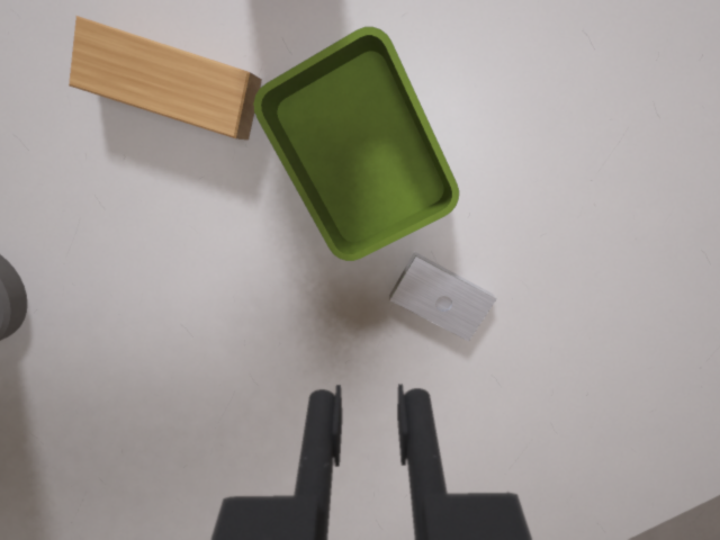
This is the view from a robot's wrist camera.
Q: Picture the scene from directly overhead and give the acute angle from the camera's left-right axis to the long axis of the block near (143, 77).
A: 17 deg
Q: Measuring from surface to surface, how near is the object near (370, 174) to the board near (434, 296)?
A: 0.9 in
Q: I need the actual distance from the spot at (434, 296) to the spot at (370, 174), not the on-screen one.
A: 4.2 in
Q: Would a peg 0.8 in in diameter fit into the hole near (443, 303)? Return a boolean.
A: false
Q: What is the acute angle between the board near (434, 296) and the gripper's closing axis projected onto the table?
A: 29 deg
